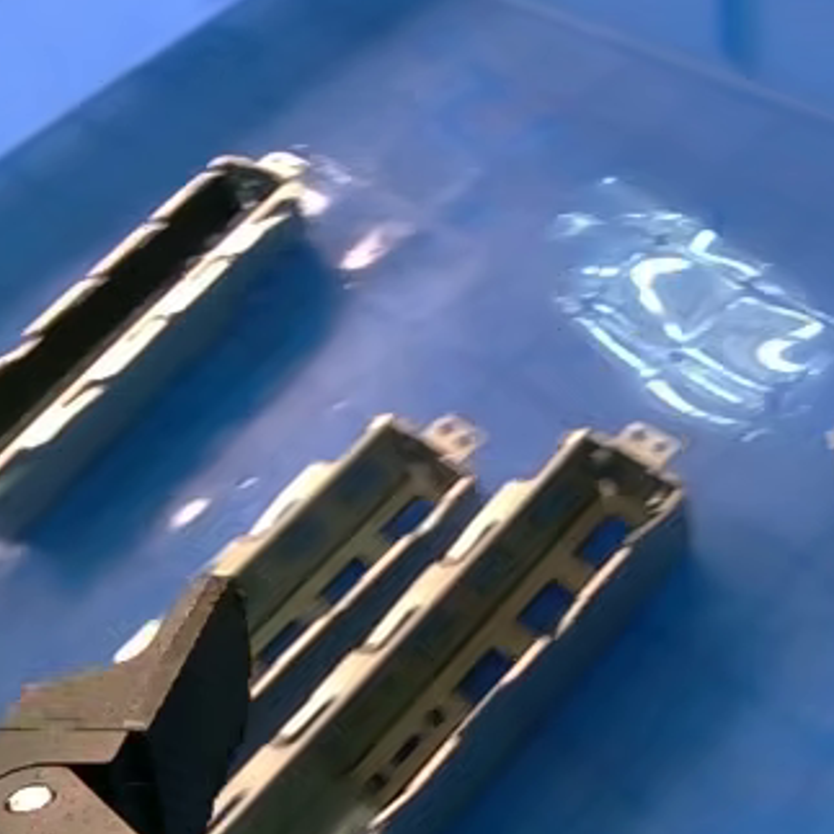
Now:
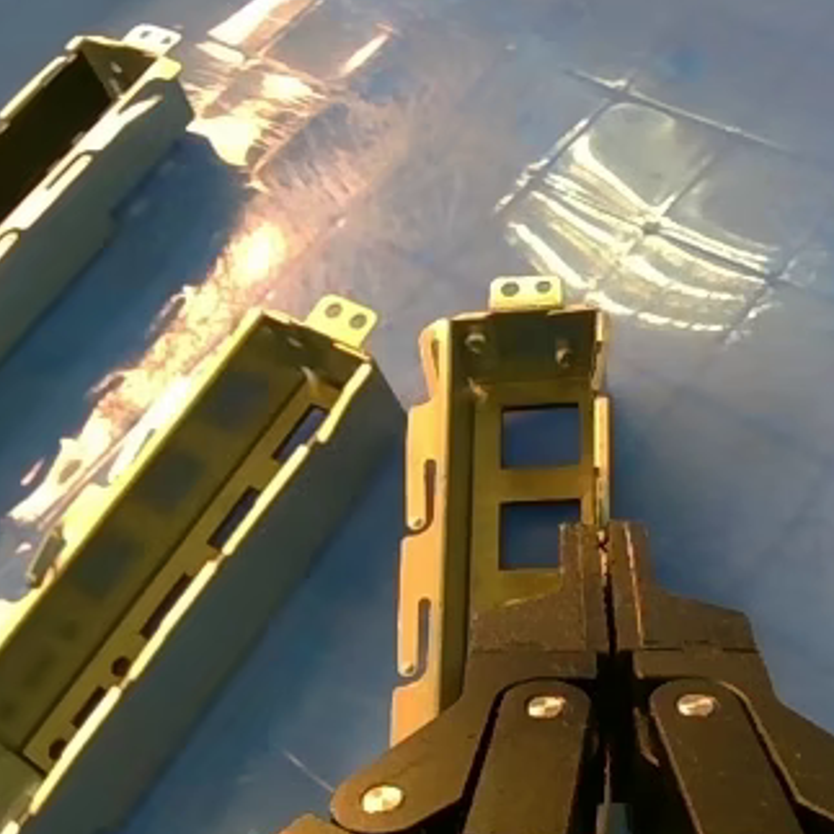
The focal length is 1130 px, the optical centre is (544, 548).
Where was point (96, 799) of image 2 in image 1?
hidden
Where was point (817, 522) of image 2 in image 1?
[785, 606]
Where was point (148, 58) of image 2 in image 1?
[279, 179]
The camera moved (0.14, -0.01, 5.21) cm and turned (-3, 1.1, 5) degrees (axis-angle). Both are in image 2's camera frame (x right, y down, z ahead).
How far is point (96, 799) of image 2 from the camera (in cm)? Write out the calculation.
Match in image 1: hidden, so can't triangulate
Estimated depth ≈ 18.0 cm
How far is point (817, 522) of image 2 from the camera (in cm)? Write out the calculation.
Match in image 1: (785, 606)
Lens distortion: small
Corrected for the turn = (785, 606) rotated by (3, -1.1, -5) degrees = (764, 527)
Shift in x = 764 − 817 = -53 px
Pixels from centre = 764 − 544 = 220 px
Depth = (focal length × move right − pixels from centre × move ahead) / shift = (1130 × 0.14 − 220 × 5.21) / (-53) = (158.2 − 1146.2) / (-53) = -988 / (-53) = 18.6 cm
